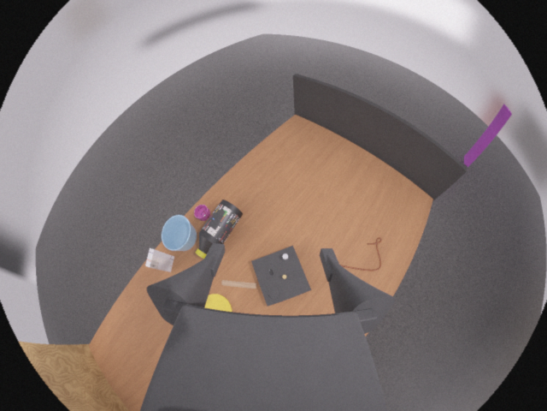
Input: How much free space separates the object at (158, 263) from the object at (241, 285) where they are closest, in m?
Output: 0.172 m
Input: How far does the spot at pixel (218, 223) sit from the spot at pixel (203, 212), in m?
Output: 0.121 m
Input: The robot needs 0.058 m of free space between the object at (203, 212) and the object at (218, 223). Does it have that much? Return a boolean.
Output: false
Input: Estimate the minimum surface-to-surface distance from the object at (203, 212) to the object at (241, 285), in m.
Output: 0.184 m
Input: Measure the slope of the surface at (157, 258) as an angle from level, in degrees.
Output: 90°
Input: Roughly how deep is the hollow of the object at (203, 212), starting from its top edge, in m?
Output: 0.020 m
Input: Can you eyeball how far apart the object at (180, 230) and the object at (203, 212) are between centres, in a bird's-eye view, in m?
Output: 0.094 m
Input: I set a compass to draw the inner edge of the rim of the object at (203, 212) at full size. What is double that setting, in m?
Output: 0.043 m
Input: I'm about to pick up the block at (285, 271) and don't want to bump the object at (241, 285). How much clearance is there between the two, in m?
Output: 0.010 m
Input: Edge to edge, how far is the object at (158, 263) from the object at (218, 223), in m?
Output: 0.099 m
